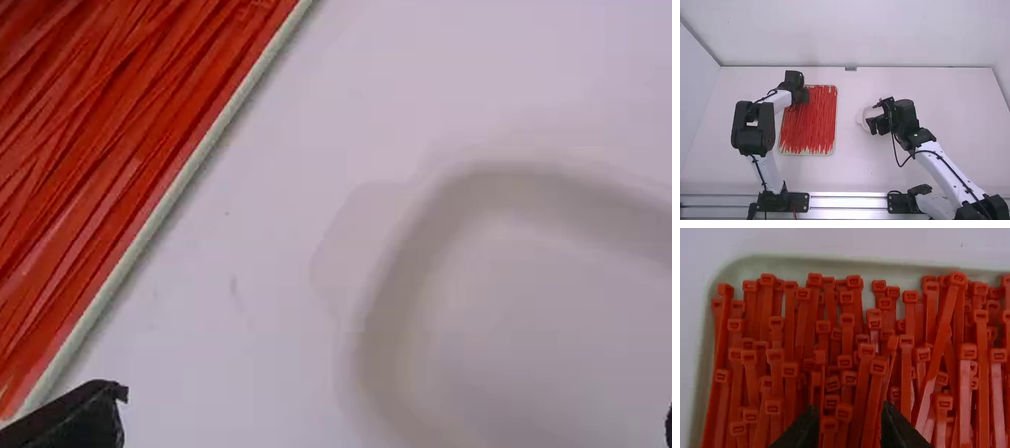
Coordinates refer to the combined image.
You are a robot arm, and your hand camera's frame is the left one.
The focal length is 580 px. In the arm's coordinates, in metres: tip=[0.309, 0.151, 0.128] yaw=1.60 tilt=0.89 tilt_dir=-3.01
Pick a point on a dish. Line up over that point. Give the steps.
Dish: at (585, 339)
Going straight down, the gripper lands at: (451, 440)
Error right in the image ~ 0.060 m
Error up in the image ~ 0.039 m
Image right, in the arm's axes = (cos(yaw), sin(yaw)) = (cos(1.60), sin(1.60)) = (-0.029, 1.000)
Image up, in the arm's axes = (-sin(yaw), cos(yaw)) = (-1.000, -0.029)
Move = error right * image right + error up * image up = 0.060 * (-0.029, 1.000) + 0.039 * (-1.000, -0.029) = (-0.041, 0.059) m
Target = tip + move = (0.309, 0.151) + (-0.041, 0.059) = (0.268, 0.210) m
Length of the move = sqrt((-0.041)**2 + 0.059**2) = 0.072 m
Lined up to begin with (within 0.02 m)? 0.072 >= 0.02, so no
